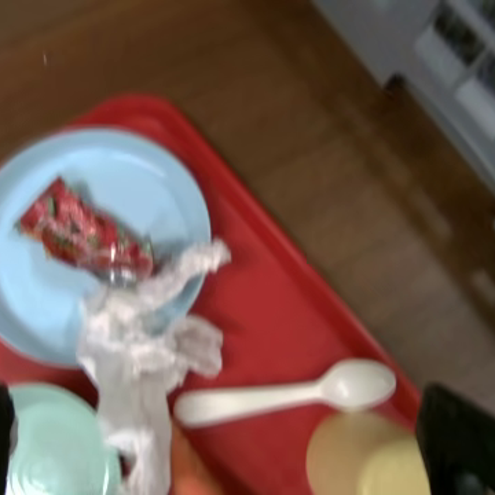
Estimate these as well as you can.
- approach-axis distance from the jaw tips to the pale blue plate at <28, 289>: 21.8 cm
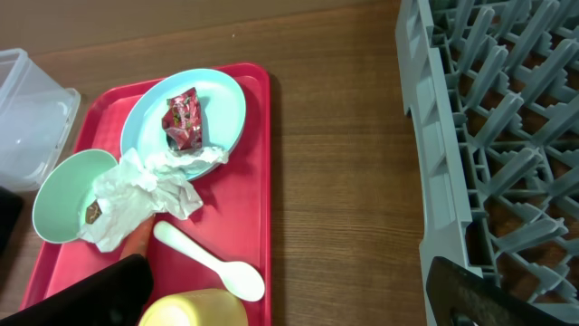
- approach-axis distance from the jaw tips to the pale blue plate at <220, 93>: 34.8 cm
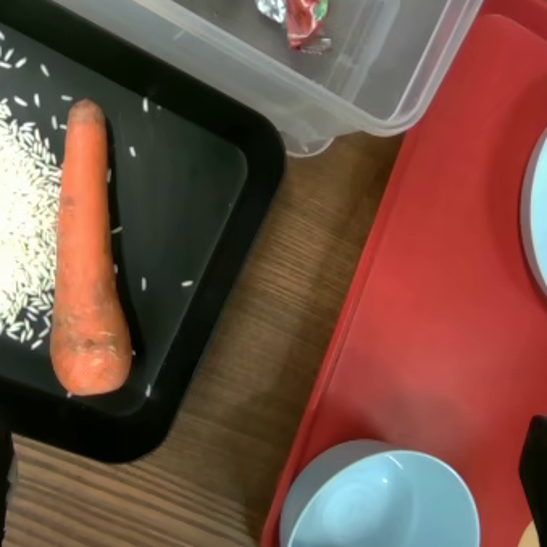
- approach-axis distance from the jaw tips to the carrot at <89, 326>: 13.7 cm
